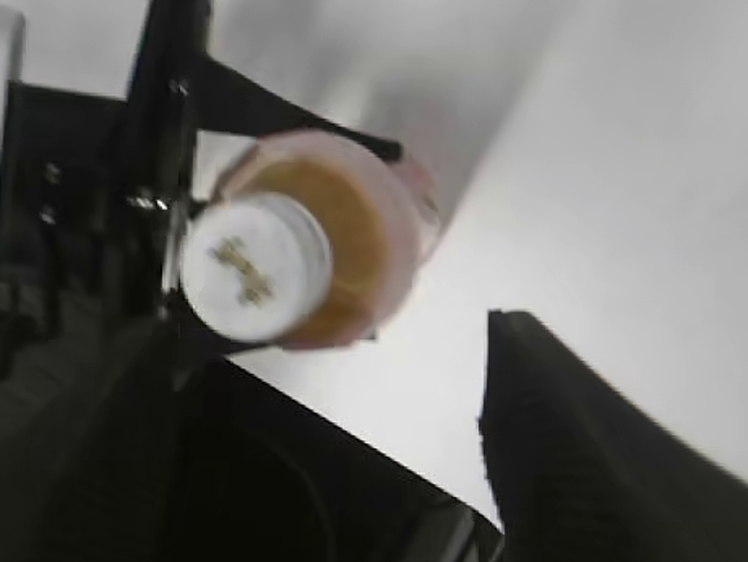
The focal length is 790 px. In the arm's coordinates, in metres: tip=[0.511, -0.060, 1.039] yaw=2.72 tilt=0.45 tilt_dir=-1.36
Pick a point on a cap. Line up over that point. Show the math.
Cap: at (255, 262)
Where the gripper would land: (425, 272)
Offset right in the image ≈ -0.026 m
Offset up in the image ≈ 0.010 m
Image right, in the arm's axes = (cos(yaw), sin(yaw)) = (cos(2.72), sin(2.72)) = (-0.912, 0.409)
Image up, in the arm's axes = (-sin(yaw), cos(yaw)) = (-0.409, -0.912)
Move = offset right × image right + offset up × image up = -0.026 × (-0.912, 0.409) + 0.010 × (-0.409, -0.912) = (0.020, -0.020) m
New position = tip + move = (0.511, -0.060) + (0.020, -0.020) = (0.531, -0.080) m
Distance to move = √(0.020² + (-0.020)²) = 0.028 m
Already lined up (within 0.02 m)? 0.028 ≥ 0.02, so no
